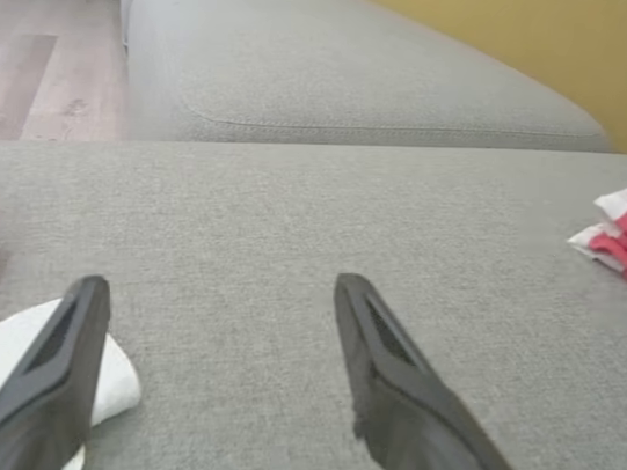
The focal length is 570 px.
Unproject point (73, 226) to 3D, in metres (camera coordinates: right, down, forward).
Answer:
(-0.119, -0.005, 0.268)

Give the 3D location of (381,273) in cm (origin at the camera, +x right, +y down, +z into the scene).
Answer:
(3.1, 1.8, 27.2)

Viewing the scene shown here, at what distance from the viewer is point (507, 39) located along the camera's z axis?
1.011m

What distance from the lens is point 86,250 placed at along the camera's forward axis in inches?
9.89

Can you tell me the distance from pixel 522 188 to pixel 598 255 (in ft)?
0.288

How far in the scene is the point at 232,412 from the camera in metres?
0.188

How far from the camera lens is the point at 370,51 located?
2.544 feet

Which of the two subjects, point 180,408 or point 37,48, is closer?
point 180,408

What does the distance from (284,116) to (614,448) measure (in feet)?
1.498

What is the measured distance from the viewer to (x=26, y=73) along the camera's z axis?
5.476 ft

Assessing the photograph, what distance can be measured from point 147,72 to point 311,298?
668mm

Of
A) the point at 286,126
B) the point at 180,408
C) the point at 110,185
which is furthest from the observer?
the point at 286,126

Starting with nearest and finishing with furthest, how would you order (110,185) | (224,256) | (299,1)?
(224,256), (110,185), (299,1)

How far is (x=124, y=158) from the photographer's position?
0.361 metres

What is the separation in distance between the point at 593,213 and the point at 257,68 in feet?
1.383

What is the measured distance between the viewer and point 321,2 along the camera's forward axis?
43.81 inches

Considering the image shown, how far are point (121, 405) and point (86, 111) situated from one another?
1.463m

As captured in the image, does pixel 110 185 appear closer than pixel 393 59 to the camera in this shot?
Yes

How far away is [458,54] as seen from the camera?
881 millimetres

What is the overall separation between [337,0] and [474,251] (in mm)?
1020

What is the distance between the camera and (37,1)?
2634mm

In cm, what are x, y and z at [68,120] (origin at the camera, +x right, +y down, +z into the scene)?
(-63.0, -29.9, 139.3)
